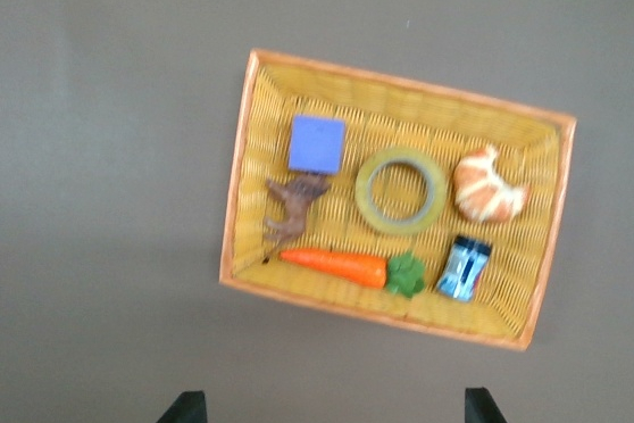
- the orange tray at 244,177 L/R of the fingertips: Left
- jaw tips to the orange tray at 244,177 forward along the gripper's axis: 380 millimetres
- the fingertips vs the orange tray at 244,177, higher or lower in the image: Lower
